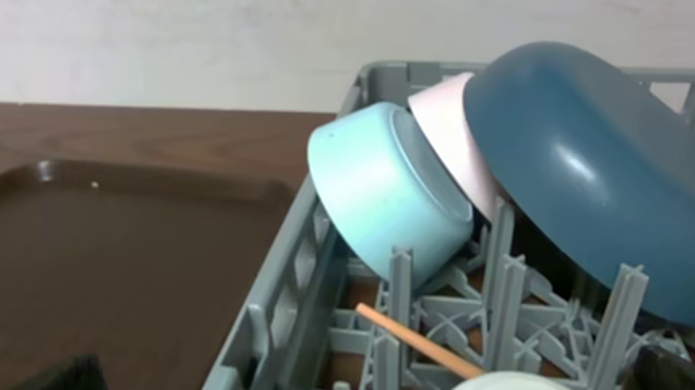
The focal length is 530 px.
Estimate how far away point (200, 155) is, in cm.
54.8
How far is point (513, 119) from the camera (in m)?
0.28
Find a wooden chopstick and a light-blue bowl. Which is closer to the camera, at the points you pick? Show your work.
Wooden chopstick: pixel (406, 335), depth ≈ 20.8 cm
Light-blue bowl: pixel (397, 203), depth ≈ 28.5 cm
Compare the depths: 20.8 < 28.5
Closer: wooden chopstick
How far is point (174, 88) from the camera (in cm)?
64.7
